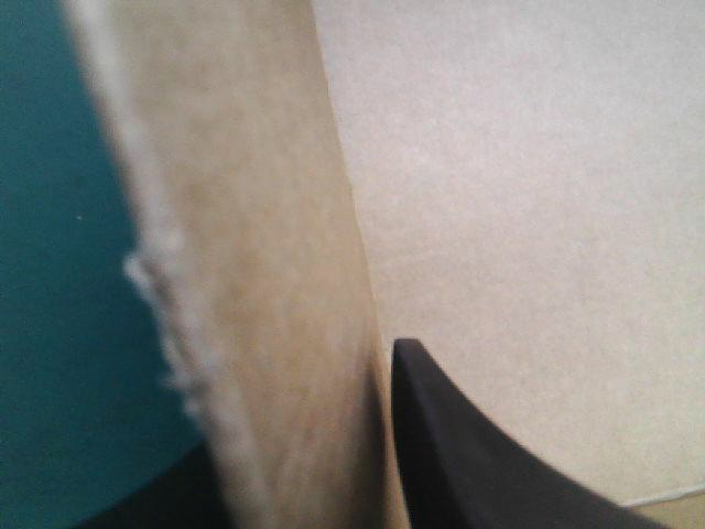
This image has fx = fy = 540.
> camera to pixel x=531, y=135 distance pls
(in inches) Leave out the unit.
5.5
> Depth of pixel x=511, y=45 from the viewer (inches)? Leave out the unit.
5.3
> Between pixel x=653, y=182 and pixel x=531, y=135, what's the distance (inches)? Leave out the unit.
1.4
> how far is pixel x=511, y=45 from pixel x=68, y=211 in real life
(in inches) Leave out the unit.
4.7
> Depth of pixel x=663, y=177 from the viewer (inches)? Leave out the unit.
5.7
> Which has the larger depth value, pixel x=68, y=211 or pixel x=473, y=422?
pixel x=68, y=211
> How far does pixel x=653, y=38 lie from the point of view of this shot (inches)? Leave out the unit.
5.3
